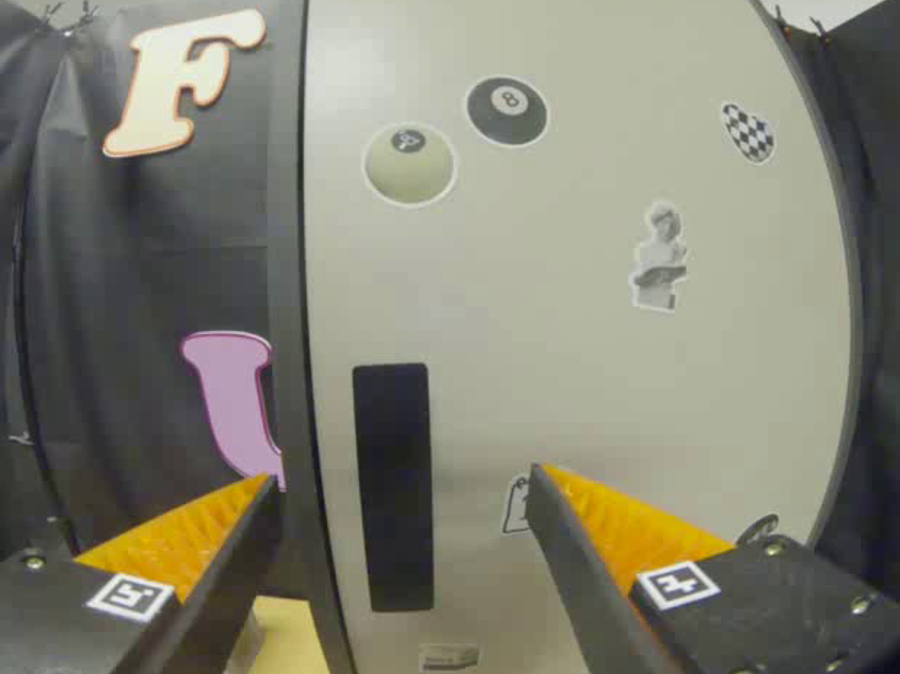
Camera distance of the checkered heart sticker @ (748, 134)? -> Estimated at 0.187 m.
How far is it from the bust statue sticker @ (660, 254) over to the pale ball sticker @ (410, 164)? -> Straight line: 0.111 m.
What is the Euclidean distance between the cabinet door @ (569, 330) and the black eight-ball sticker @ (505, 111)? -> Around 0.105 m, point to point.
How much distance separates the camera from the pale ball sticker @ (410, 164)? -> It's about 0.177 m away.
